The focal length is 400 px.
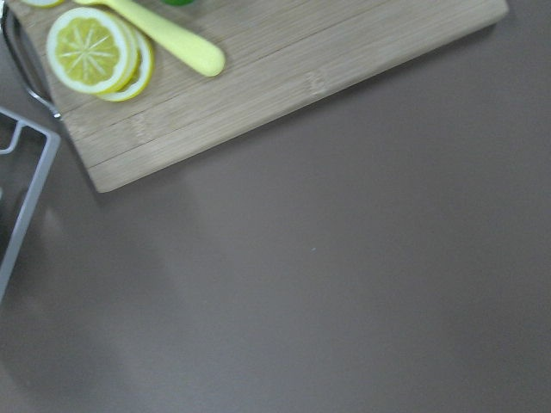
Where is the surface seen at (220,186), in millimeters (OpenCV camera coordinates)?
(-44, -18, 317)

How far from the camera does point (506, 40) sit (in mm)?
293

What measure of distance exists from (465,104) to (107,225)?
0.295 metres

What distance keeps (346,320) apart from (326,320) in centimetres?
1.6

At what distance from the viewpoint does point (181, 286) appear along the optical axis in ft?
1.075

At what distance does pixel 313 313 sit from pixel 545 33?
10.73 inches

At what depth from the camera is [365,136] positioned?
30.6 cm

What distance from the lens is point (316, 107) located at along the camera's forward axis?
0.306 m

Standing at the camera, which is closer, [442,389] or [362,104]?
[362,104]

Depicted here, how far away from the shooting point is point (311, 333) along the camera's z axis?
32.6 cm

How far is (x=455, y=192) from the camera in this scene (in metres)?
0.307

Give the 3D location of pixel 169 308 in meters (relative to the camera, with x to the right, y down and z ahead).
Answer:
(-0.088, 0.082, 0.330)

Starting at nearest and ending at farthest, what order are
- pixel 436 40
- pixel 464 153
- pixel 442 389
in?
pixel 436 40
pixel 464 153
pixel 442 389

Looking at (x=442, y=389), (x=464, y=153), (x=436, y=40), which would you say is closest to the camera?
(x=436, y=40)

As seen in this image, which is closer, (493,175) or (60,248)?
(493,175)

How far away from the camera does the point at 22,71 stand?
311 mm

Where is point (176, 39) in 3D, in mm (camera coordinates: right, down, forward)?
(-69, -118, 279)

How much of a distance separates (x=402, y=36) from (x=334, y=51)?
4.8cm

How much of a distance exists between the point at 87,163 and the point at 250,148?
0.124 m

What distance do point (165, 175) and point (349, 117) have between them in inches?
5.92

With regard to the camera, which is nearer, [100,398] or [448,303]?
[448,303]

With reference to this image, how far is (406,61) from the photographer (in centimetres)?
29.8

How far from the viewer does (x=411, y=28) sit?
281mm
